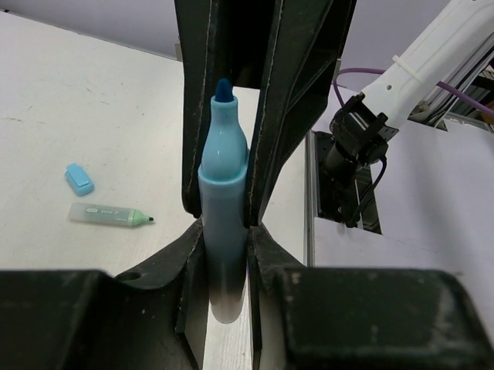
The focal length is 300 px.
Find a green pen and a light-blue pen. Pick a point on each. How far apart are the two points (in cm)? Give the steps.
Green pen: at (81, 212), depth ~ 38.5 cm
Light-blue pen: at (221, 173), depth ~ 8.5 cm
Difference across the image ~ 20.2 cm
Depth difference = 38.5 - 8.5 = 30.0 cm
Distance = sqrt(difference across the image**2 + depth difference**2) = sqrt(20.2**2 + 30.0**2) = 36.2 cm
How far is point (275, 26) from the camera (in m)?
0.087
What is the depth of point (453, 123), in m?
0.767
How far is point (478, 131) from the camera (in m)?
0.772
